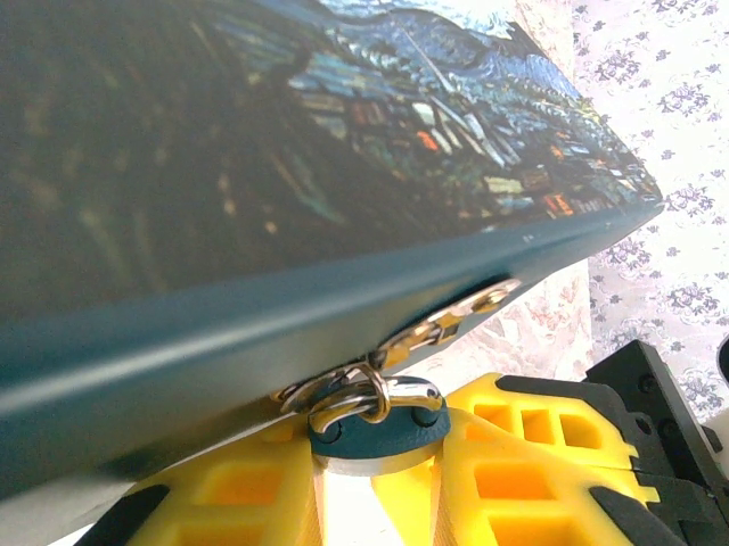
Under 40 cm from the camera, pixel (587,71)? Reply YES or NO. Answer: NO.
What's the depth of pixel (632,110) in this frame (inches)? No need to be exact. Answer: 21 in.
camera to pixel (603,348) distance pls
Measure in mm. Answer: 594 mm.
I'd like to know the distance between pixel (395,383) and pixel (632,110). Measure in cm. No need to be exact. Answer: 61 cm.
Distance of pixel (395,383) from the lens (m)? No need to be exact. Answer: 0.08 m.
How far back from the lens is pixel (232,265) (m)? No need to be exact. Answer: 0.04 m.
